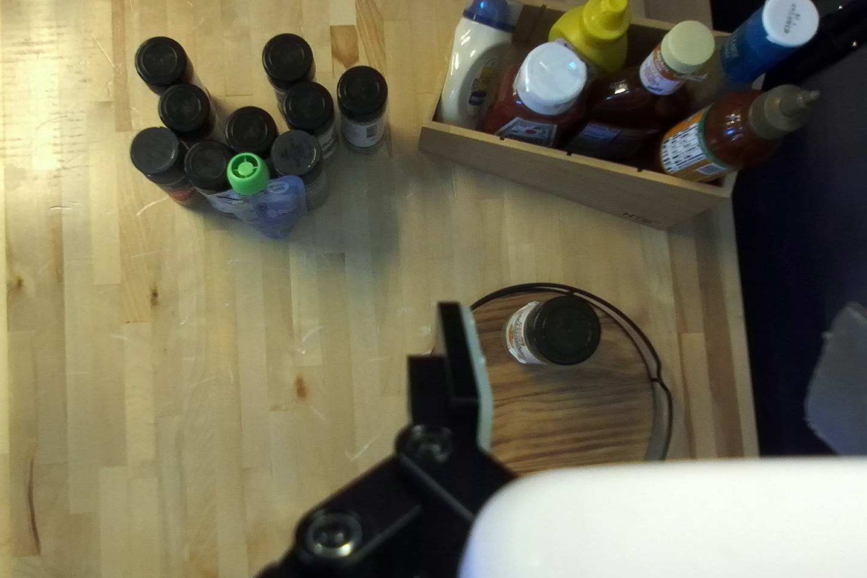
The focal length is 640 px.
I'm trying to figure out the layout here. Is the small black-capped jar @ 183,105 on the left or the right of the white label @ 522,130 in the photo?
left
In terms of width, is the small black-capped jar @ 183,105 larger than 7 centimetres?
no
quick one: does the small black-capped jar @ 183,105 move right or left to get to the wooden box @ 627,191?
right
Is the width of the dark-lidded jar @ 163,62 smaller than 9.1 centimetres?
yes
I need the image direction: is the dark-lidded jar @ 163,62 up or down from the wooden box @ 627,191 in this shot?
up
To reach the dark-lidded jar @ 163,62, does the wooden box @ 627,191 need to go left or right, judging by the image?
left
